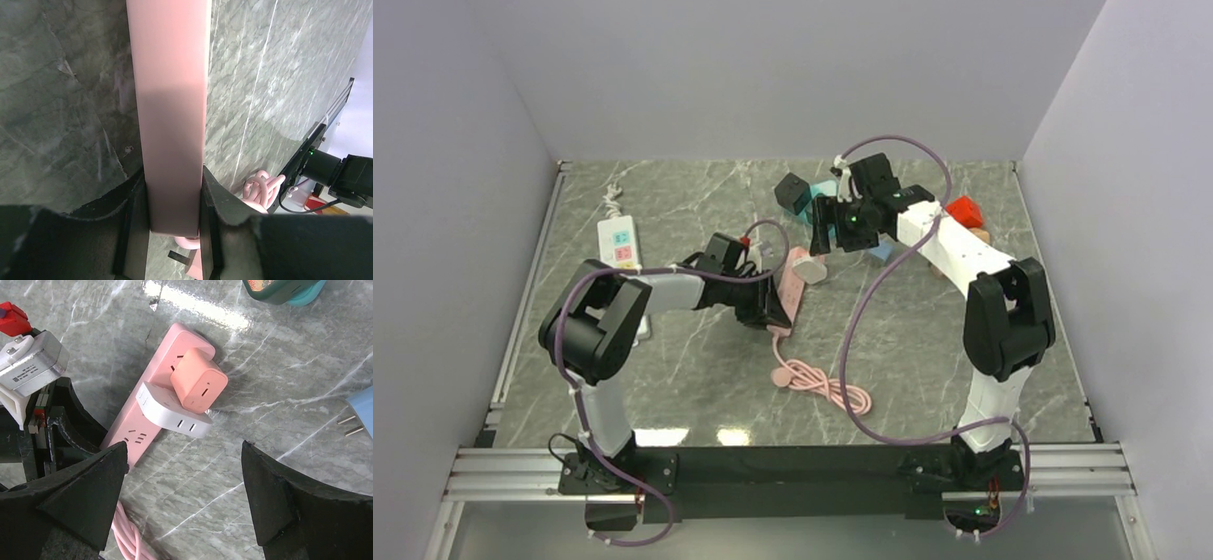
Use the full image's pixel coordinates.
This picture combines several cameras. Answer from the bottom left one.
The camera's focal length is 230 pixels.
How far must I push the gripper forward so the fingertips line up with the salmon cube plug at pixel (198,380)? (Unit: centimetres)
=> 6.3 cm.
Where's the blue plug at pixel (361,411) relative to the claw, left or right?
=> Right.
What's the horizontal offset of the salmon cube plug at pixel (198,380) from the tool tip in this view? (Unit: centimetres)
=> Right by 1.1 cm.
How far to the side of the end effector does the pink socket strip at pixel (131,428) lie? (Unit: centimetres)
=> Left by 5.9 cm.
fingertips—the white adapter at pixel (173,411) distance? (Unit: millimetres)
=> 42 mm.
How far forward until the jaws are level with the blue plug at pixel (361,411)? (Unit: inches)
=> 1.6 in.
